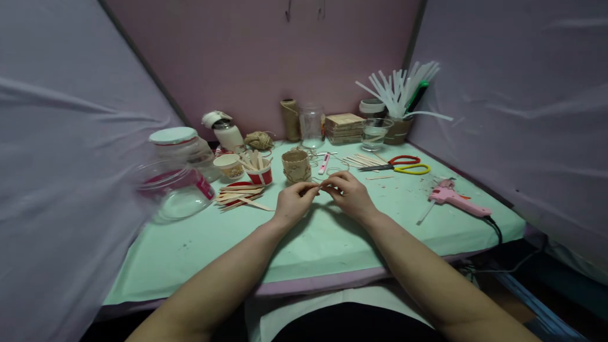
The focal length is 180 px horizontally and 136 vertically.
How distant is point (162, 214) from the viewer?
44.6cm

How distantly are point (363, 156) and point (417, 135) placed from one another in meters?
0.20

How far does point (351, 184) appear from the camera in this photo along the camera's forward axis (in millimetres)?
335

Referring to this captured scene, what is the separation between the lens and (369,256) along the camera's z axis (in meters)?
0.33

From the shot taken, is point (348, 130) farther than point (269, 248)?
Yes

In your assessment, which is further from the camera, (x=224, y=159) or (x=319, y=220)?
(x=224, y=159)

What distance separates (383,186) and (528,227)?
293mm

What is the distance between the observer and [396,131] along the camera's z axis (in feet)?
2.02

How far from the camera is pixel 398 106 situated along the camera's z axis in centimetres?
58.2

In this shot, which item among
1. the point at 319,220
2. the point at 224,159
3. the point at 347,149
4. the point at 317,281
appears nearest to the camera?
the point at 317,281

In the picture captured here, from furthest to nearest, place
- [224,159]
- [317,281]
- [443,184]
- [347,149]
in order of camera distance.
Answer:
[347,149], [224,159], [443,184], [317,281]

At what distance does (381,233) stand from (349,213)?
0.07 metres

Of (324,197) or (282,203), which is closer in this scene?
(282,203)

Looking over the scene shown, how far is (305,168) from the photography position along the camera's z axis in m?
0.45

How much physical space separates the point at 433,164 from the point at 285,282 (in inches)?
21.18

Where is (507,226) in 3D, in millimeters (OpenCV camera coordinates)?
(396, 143, 352)

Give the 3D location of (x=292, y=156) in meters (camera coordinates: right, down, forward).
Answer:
(-0.028, -0.049, 0.474)

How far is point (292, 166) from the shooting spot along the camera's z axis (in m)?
0.43

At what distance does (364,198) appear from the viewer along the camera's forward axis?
1.069 feet

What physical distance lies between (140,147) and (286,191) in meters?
0.37

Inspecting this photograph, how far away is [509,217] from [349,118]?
1.726 ft

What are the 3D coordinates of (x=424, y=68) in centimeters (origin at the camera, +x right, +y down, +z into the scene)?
(33.0, -37.0, 50.2)

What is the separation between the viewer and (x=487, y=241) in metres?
0.35
